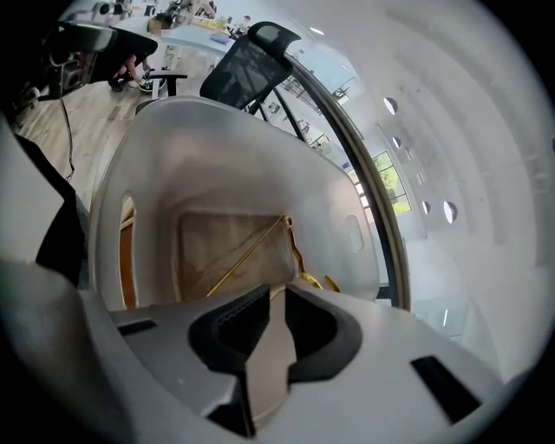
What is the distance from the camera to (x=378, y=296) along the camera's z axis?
1.332 ft

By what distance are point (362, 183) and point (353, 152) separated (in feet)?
0.409

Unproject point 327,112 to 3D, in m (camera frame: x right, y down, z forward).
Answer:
(0.224, -0.477, 0.464)

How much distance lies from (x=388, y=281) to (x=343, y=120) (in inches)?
26.33

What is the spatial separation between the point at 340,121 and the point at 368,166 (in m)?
0.224

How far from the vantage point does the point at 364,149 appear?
0.403 metres

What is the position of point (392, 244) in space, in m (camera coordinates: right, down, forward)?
(0.404, 0.090, 0.365)

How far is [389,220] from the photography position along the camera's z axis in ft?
1.217

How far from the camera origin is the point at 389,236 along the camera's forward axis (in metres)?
0.370

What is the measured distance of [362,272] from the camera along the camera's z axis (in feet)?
0.765

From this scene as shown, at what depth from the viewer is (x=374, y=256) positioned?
0.242 meters

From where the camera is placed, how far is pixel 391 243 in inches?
14.43

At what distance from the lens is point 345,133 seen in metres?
0.431

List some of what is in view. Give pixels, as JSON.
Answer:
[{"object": "gold hanger", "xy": [243, 259]}]
